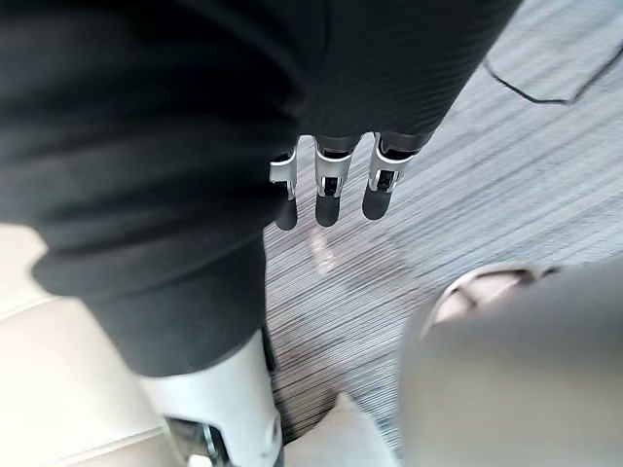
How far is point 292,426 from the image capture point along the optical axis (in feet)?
1.725

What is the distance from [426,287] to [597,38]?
496 mm

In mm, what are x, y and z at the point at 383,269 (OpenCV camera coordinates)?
(140, 43, 522)

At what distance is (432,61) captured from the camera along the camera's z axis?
0.065 meters

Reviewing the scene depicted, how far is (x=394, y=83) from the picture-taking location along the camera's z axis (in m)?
0.069

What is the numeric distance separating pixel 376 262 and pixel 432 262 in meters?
0.093

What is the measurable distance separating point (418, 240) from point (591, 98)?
1.127 feet

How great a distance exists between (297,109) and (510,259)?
50.9cm

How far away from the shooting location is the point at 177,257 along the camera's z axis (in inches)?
1.99

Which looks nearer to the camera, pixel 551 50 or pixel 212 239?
pixel 212 239

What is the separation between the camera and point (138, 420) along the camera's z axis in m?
0.322

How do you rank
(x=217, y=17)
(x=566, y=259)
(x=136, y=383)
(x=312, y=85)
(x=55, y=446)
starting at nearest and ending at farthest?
(x=217, y=17) < (x=312, y=85) < (x=55, y=446) < (x=136, y=383) < (x=566, y=259)

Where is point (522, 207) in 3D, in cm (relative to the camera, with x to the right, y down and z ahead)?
(34.2, -5.8, 46.3)

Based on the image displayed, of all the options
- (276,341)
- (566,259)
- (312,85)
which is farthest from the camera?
(276,341)

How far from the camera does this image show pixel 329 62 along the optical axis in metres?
0.060

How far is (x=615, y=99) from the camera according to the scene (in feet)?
1.453

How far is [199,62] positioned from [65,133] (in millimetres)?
21

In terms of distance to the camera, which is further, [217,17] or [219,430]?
[219,430]

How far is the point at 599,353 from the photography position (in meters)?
0.136

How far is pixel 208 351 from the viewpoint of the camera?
2.37 inches

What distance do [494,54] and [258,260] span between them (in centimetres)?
67.5

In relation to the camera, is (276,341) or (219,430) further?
(276,341)

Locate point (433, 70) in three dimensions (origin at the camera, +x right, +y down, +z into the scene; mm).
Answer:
(29, -40, 67)
